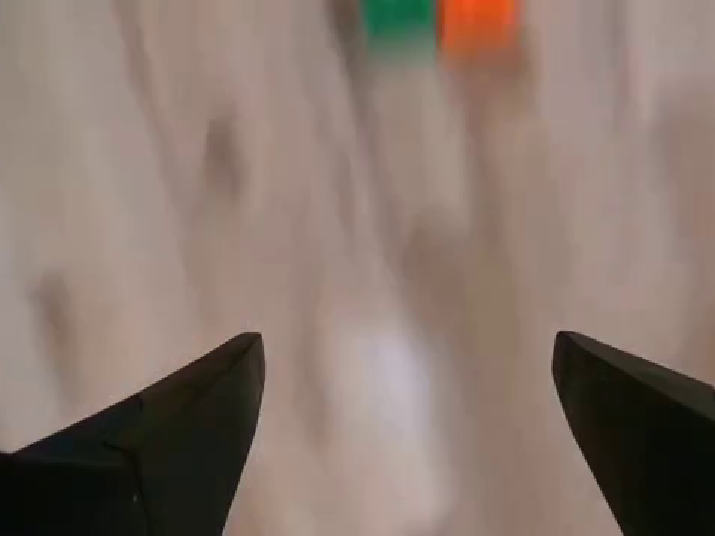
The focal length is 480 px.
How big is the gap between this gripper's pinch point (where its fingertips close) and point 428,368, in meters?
0.130

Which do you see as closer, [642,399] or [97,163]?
[642,399]

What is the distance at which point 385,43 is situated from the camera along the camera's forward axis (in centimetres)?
22.4

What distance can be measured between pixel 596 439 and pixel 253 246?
0.179m

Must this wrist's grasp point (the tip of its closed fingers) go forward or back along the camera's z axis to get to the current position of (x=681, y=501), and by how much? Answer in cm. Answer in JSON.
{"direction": "back", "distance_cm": 4.1}

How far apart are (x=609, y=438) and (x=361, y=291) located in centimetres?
15.6

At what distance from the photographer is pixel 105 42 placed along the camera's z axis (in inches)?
9.19

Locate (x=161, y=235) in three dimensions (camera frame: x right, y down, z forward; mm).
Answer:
(-95, -16, 238)

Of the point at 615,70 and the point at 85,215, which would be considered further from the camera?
the point at 85,215

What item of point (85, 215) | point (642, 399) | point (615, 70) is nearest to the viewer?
point (642, 399)

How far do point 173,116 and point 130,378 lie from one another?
5.16 inches

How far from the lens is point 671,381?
77mm

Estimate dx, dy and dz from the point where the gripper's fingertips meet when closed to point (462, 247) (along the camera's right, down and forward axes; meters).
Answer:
(0.037, -0.028, 0.119)

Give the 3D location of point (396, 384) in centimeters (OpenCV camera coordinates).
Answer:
(1.9, 5.7, 23.5)

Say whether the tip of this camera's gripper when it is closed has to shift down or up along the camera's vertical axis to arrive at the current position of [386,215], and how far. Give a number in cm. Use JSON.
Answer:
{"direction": "up", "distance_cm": 4.4}

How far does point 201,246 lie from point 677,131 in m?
0.229

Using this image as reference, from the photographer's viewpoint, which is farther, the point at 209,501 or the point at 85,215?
the point at 85,215

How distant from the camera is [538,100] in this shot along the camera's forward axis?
22.1 centimetres

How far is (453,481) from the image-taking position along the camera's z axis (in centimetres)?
23.6

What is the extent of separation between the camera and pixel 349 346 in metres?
0.235

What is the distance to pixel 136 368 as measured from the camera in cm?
24.3

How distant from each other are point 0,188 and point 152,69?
3.82 inches

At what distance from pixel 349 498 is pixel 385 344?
0.080 meters

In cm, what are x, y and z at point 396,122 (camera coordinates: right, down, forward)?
(1.9, -6.8, 22.6)

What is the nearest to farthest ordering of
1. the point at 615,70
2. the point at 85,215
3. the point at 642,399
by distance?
the point at 642,399
the point at 615,70
the point at 85,215

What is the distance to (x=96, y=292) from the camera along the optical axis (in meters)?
0.242

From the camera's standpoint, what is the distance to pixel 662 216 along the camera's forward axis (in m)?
0.220
